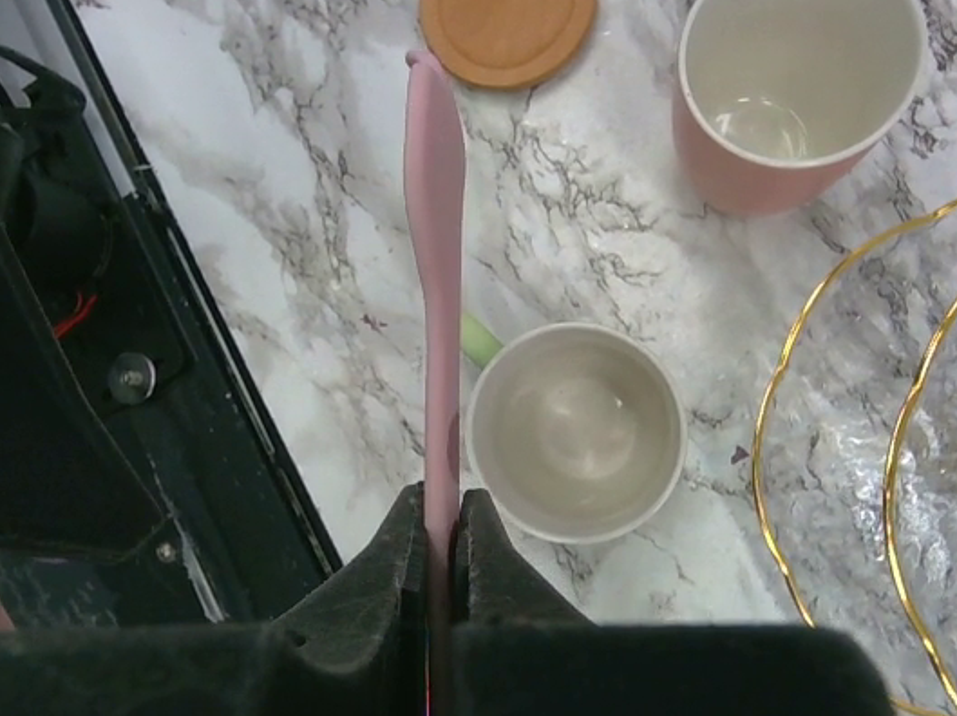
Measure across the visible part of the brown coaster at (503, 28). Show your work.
Actual span ≈ 8.6 cm
Edge pixels: (422, 28), (590, 28)
Apparent span = 590 - 422 = 168 px
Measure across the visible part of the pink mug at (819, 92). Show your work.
Actual span ≈ 7.9 cm
Edge pixels: (675, 92), (914, 92)
Apparent span = 914 - 675 = 239 px
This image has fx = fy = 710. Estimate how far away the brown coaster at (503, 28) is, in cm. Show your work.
Distance from the camera = focal length · actual span / apparent span = 710 · 8.6 / 168 = 36.3 cm
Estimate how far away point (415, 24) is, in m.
0.38
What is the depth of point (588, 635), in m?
0.03
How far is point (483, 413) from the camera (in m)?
0.28
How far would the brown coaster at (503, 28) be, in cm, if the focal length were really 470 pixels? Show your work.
Distance from the camera = focal length · actual span / apparent span = 470 · 8.6 / 168 = 24.1 cm
